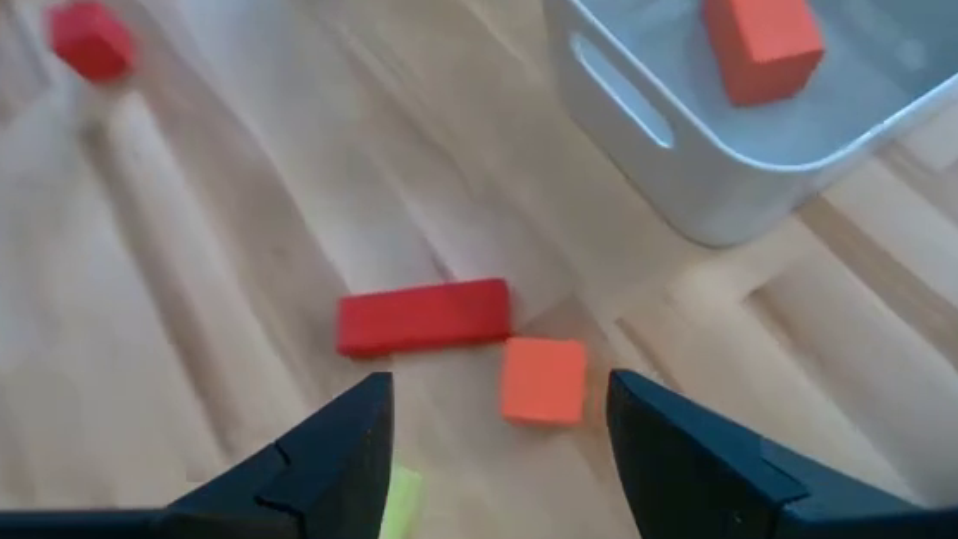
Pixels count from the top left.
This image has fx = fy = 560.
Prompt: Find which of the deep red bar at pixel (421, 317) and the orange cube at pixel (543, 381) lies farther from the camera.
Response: The deep red bar, by depth.

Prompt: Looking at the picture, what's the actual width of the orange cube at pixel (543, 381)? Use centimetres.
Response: Somewhere near 3.1cm.

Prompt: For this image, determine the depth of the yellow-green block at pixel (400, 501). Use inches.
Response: 8.8in, roughly.

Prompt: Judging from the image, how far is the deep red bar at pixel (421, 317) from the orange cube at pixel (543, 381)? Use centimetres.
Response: My estimate is 6.2cm.

